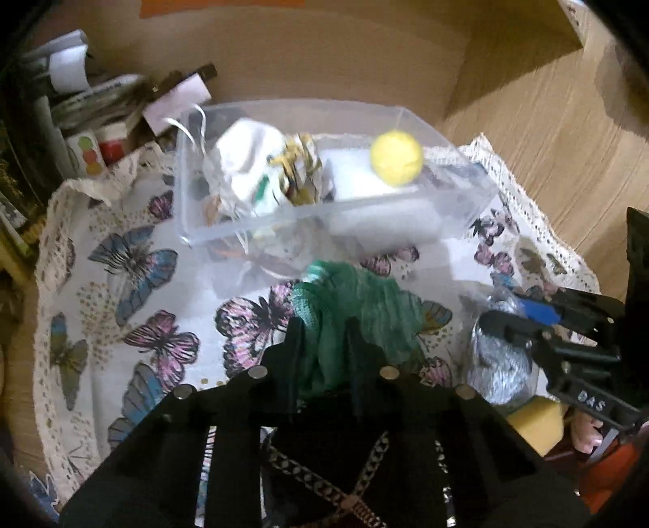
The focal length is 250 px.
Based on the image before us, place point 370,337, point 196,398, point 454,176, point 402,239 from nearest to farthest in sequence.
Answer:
point 196,398 < point 370,337 < point 402,239 < point 454,176

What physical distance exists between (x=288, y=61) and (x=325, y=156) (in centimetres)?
17.3

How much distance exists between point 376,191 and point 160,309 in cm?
19.7

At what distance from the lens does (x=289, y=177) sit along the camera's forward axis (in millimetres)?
139

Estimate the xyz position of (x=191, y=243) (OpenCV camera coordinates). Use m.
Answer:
(-0.058, -0.009, 0.098)

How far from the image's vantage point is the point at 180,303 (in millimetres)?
146

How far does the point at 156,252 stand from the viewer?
0.165 m

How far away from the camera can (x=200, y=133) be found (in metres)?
0.174

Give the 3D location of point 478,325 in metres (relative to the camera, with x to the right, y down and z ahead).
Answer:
(0.103, 0.041, 0.138)

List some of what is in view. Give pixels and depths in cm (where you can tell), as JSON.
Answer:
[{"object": "yellow sponge", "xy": [536, 422]}, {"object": "yellow ball", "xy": [397, 157], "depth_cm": 19.0}, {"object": "white block", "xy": [365, 178], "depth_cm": 22.0}, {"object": "clear plastic box", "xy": [470, 202]}, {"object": "butterfly tablecloth", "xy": [133, 292], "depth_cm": 14.1}, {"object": "crumpled green cloth", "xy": [362, 309], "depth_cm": 13.2}]

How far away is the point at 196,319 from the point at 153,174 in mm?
156

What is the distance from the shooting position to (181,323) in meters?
0.137

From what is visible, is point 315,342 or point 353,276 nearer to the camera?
point 315,342

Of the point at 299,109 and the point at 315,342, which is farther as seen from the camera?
the point at 299,109

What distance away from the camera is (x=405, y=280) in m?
0.194

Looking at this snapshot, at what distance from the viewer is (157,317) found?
0.135 metres

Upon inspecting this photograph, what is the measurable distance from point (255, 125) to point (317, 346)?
17.6cm

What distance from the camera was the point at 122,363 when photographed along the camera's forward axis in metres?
0.108
